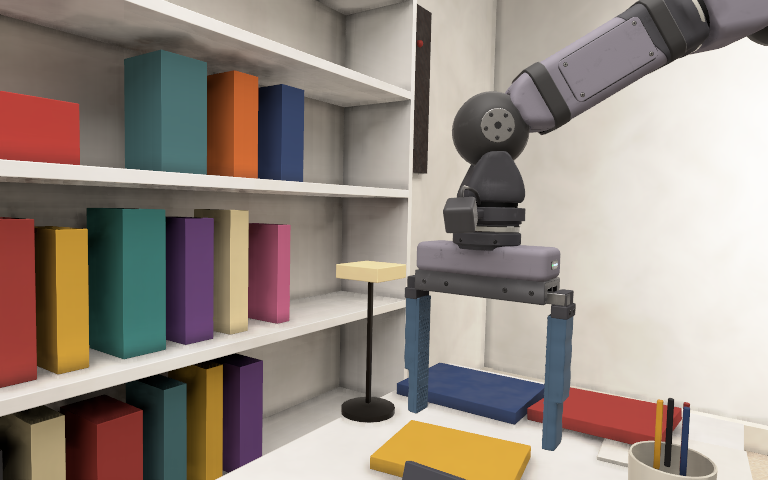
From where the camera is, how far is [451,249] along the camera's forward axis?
0.50m

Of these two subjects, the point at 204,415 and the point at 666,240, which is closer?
the point at 204,415

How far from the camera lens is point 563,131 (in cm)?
316.9

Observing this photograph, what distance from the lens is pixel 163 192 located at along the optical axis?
1435mm

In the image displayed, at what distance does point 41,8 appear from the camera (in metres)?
1.06

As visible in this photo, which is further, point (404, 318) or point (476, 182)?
point (404, 318)

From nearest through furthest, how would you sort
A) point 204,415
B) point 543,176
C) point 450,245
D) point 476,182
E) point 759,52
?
point 476,182
point 450,245
point 204,415
point 759,52
point 543,176

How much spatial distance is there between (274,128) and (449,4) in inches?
71.53

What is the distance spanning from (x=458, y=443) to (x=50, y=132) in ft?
3.09

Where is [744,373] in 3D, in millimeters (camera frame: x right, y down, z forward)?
(1853, 686, 2702)

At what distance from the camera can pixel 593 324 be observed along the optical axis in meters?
3.11

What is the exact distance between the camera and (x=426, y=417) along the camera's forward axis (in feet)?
3.75

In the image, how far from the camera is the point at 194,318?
1.26 m

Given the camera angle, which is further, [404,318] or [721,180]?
[721,180]

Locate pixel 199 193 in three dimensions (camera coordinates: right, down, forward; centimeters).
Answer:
(-53.7, -13.5, 153.0)

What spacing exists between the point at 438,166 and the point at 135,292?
198.2 cm

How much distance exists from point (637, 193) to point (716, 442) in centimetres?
215.3

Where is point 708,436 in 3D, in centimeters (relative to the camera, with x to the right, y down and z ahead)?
(66.5, 40.3, 107.8)

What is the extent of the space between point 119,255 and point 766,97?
116.89 inches

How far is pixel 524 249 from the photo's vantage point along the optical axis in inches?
18.06

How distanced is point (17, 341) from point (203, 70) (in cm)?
69.3

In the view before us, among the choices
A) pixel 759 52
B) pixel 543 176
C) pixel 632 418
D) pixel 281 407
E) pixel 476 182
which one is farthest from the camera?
pixel 543 176

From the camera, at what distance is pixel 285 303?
1507mm
